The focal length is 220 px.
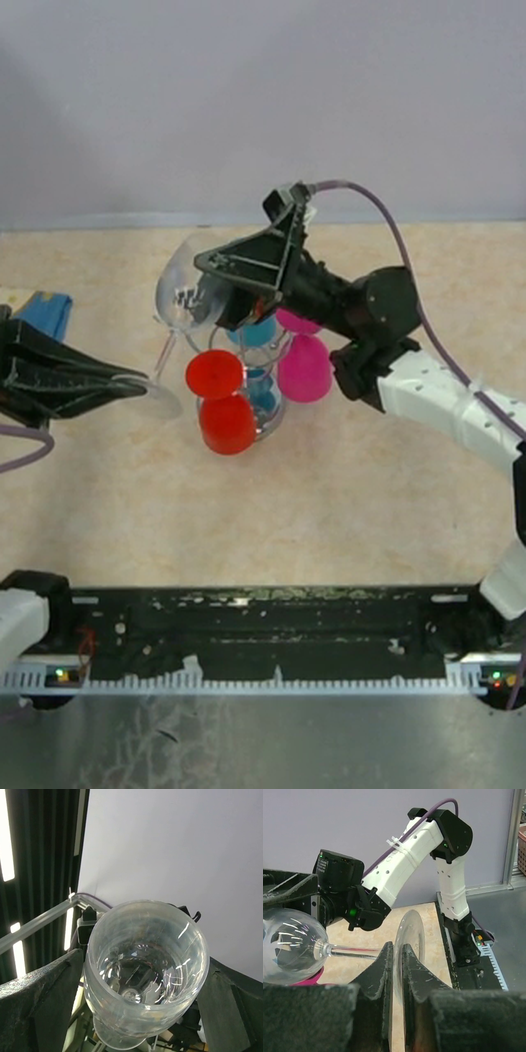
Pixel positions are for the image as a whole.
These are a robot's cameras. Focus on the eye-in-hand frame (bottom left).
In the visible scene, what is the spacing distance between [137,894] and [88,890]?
22.6cm

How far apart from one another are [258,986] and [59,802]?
2305mm

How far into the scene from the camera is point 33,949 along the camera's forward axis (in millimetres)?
3170

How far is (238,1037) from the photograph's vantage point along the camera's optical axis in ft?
0.244

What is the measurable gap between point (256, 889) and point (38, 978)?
62.6 centimetres

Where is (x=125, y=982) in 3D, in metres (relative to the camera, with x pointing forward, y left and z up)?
(0.154, 0.004, -0.044)

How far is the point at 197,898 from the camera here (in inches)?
26.36

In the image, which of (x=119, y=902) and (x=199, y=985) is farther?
(x=119, y=902)

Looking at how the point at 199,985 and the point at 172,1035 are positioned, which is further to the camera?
the point at 172,1035

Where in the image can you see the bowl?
(145, 964)

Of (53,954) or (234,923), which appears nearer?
(234,923)

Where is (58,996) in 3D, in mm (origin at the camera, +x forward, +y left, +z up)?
(103, 34, -36)

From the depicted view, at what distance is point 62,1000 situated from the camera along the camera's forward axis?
10.8 centimetres

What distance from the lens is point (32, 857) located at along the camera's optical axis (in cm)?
205.9

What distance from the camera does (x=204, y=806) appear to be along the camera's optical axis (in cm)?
53.8

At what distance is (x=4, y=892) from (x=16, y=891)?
0.427ft

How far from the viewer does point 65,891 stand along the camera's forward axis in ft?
9.277

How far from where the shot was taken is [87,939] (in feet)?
1.198
